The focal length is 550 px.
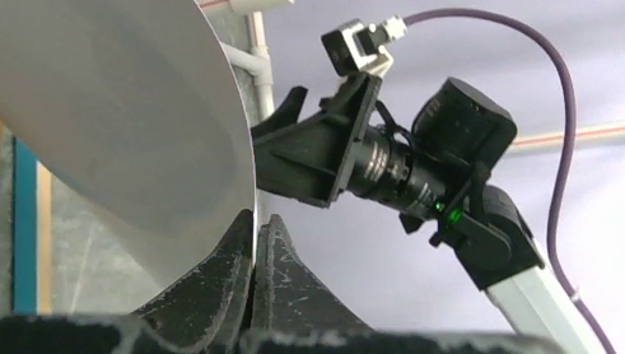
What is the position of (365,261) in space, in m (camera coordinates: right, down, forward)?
(0.087, 0.140, 0.926)

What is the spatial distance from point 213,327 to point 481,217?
41.0 centimetres

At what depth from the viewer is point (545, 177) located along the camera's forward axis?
0.86 meters

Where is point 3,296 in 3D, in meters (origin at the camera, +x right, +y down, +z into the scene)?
(-0.224, 0.086, 0.387)

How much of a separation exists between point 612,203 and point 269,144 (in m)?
0.65

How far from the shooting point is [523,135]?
880mm

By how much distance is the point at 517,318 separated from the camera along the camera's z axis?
1.560ft

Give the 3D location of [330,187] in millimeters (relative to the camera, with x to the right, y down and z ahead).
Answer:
(12, 7, 391)

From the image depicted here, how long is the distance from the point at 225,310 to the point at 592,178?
34.31 inches

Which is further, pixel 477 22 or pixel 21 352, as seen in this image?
pixel 477 22

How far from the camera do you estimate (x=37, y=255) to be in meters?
0.39

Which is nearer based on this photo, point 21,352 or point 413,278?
point 21,352

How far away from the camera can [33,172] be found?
0.40 metres

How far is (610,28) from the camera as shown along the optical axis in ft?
2.83

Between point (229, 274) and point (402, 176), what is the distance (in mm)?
364

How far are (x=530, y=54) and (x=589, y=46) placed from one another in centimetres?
8.7

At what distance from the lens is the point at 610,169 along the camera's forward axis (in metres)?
0.83

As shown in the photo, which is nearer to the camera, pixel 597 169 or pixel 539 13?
pixel 597 169

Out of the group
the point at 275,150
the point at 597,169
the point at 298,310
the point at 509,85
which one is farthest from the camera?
the point at 509,85

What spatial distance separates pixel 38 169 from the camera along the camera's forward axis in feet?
1.33

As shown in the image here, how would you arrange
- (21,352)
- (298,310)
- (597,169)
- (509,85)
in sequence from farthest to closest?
(509,85), (597,169), (298,310), (21,352)

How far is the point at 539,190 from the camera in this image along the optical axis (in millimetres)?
862

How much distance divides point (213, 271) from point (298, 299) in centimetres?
1.9
